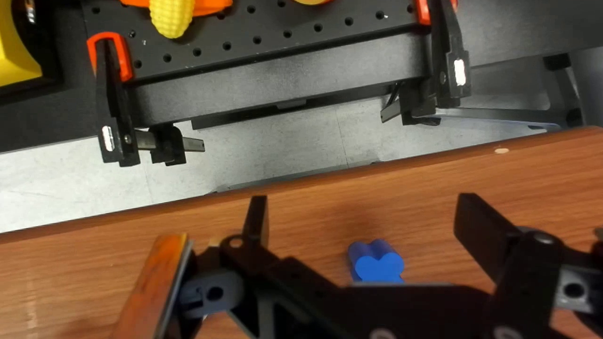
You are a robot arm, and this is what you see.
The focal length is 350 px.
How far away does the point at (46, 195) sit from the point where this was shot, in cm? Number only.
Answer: 112.7
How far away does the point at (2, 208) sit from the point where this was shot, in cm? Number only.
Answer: 113.6
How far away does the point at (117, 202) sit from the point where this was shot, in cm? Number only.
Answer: 112.7
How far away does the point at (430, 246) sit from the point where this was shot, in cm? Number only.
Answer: 29.4
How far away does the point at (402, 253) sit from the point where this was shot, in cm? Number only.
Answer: 29.5
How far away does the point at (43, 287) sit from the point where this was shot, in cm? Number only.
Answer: 30.0
